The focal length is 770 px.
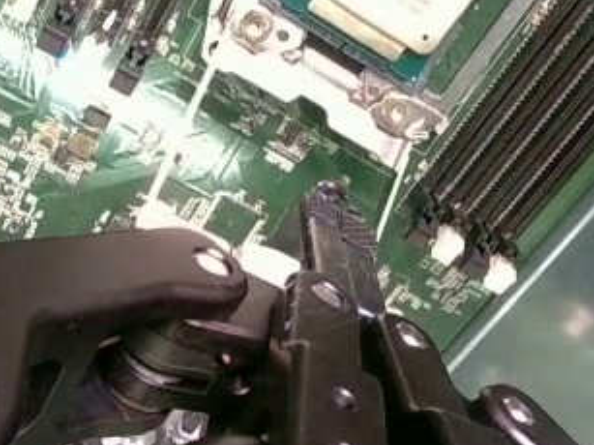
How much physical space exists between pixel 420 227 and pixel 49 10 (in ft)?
0.379

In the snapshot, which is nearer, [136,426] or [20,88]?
[136,426]

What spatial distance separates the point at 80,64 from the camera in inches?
7.73

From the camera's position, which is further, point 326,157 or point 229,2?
point 326,157

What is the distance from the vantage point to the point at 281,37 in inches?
8.25

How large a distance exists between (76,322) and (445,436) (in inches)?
1.95

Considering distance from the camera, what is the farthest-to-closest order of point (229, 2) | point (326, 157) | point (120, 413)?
point (326, 157), point (229, 2), point (120, 413)

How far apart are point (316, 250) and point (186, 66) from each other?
0.089m

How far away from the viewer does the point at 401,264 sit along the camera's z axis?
25.0cm

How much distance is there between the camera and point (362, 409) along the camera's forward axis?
0.319 ft

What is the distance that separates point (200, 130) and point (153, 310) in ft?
0.420

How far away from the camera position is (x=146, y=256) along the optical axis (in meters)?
0.110

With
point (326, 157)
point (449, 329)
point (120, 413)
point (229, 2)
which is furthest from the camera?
point (449, 329)

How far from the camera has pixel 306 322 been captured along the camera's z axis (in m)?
0.115

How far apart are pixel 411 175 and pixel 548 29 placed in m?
0.055

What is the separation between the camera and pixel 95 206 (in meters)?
0.235

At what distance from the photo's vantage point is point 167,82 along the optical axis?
0.218m

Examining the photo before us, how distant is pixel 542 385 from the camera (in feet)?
0.721

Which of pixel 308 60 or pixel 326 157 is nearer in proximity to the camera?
pixel 308 60

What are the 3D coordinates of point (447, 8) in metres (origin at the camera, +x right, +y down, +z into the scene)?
(0.039, -0.055, 0.205)

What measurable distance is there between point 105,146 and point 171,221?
31 millimetres

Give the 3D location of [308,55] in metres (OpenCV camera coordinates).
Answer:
(0.003, -0.045, 0.210)

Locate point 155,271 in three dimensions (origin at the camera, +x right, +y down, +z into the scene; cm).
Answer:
(-2.0, 0.7, 10.7)
